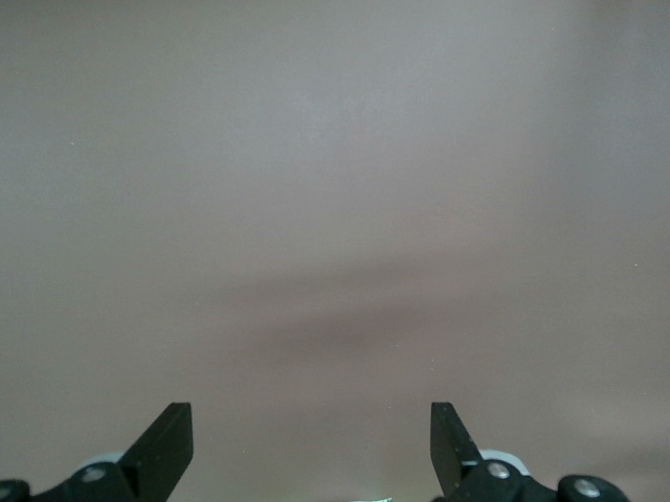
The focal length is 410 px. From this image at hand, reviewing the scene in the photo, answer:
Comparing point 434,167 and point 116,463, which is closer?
point 116,463

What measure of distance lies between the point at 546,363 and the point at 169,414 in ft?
2.121

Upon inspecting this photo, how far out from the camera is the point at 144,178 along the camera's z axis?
1.899 feet

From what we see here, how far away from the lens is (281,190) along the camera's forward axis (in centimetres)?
58.5

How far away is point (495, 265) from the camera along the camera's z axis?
2.008ft

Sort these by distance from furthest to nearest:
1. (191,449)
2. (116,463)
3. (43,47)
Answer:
(43,47) > (191,449) > (116,463)

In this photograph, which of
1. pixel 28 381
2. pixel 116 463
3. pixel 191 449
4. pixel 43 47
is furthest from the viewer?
pixel 28 381

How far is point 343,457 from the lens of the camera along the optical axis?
0.670 metres

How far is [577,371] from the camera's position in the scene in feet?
2.125

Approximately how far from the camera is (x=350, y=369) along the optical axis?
2.101 feet

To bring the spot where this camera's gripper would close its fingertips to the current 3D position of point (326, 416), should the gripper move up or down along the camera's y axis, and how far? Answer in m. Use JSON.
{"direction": "down", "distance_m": 0.199}

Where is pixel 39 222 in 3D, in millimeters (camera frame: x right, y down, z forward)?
(-437, -49, 588)

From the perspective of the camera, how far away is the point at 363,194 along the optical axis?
58.8 cm

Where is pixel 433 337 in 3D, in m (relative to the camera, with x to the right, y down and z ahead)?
(0.149, 0.128, 0.633)

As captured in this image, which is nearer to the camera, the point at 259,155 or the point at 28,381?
the point at 259,155

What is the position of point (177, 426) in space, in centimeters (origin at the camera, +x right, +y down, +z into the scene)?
(-5.4, 5.8, 13.6)

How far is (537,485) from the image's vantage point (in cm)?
10.6

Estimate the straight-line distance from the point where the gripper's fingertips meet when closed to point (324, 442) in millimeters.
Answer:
557

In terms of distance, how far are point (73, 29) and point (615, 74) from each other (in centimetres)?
74.3

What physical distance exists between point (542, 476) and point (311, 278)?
1.708 feet

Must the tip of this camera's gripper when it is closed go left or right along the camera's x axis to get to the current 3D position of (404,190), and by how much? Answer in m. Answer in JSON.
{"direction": "right", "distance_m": 0.106}

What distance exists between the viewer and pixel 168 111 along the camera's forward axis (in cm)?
56.2

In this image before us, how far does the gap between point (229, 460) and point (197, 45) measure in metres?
0.637

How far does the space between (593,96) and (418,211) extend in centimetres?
29.2

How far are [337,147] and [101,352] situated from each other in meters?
0.482

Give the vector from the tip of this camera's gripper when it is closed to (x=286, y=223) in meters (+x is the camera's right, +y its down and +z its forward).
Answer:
(-0.066, -0.110, 0.430)
